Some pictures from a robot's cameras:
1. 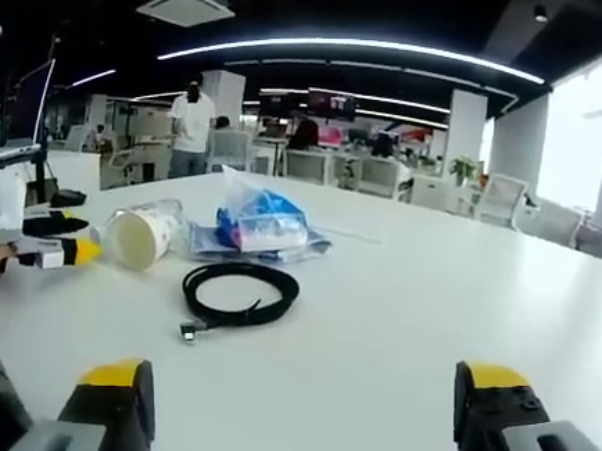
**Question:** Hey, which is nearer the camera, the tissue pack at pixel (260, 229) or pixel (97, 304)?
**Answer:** Pixel (97, 304)

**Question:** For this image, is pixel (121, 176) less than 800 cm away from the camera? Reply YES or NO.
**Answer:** YES

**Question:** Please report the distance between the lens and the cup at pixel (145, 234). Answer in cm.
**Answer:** About 32.4 cm

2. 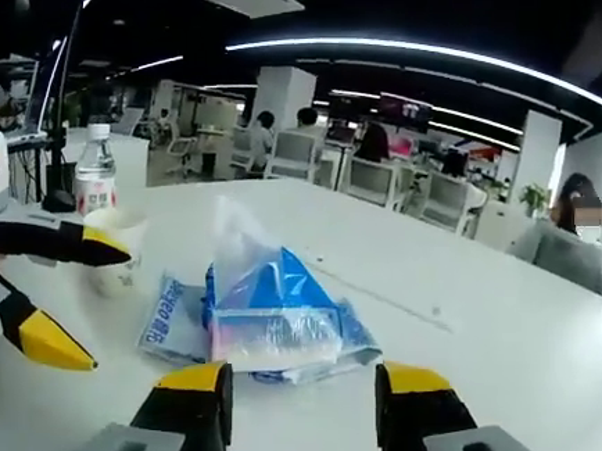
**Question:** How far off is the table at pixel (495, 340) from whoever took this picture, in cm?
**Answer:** About 31.6 cm

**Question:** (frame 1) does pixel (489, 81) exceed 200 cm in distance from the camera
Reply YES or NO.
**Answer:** YES

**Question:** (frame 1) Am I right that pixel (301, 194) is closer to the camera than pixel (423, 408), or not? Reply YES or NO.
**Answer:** NO

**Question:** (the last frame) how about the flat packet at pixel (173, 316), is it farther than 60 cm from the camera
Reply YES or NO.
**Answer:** NO

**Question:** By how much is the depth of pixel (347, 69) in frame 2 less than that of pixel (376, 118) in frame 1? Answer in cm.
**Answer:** 81.0 cm

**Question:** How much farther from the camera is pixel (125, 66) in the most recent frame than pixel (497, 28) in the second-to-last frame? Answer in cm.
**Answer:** 155.9 cm

